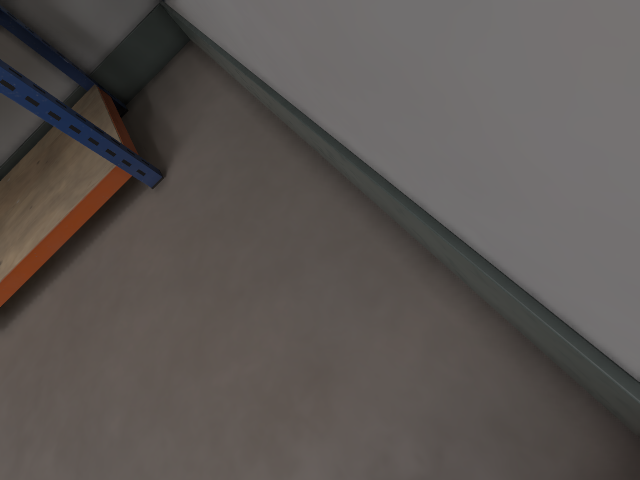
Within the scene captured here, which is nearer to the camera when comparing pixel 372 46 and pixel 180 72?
pixel 372 46

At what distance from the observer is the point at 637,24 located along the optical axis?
0.08 metres

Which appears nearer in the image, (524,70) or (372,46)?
(524,70)

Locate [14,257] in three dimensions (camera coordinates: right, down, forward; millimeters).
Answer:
(-697, 40, 812)

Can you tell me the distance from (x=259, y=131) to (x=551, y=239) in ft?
2.17

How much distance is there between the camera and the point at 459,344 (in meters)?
0.42

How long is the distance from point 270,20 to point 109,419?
67.4 centimetres

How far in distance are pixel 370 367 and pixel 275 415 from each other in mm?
151

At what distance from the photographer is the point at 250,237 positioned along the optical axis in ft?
2.12

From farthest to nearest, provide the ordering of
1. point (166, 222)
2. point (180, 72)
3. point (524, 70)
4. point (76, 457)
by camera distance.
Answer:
point (180, 72)
point (166, 222)
point (76, 457)
point (524, 70)

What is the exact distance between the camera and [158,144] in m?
0.93

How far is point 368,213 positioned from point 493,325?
0.23 meters

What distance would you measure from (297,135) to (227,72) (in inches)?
14.67

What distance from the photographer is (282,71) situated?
0.43 meters

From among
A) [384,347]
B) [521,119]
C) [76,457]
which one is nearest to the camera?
[521,119]

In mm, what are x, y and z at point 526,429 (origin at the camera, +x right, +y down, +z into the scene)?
(210, 193, 363)

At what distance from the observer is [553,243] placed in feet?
0.65

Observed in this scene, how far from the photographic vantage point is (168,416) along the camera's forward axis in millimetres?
566

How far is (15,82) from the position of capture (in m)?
0.60

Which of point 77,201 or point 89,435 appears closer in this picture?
point 89,435

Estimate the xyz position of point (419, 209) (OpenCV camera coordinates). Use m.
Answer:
(0.107, -0.033, 0.382)

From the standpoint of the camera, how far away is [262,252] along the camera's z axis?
618mm

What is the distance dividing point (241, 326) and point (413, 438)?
30.1 cm
